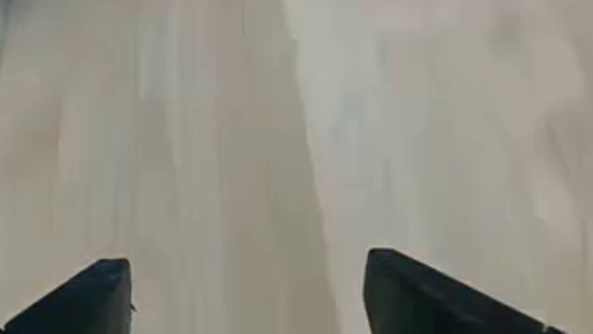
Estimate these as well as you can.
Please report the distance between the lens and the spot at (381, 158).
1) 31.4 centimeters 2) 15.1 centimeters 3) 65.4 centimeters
1
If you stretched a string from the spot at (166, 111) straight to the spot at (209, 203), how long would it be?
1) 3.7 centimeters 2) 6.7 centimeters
2
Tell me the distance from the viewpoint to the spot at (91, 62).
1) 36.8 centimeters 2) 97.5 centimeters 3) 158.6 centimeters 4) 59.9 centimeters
1
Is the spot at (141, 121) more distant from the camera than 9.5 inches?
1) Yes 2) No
1
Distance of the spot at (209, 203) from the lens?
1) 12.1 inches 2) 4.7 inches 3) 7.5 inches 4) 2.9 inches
1
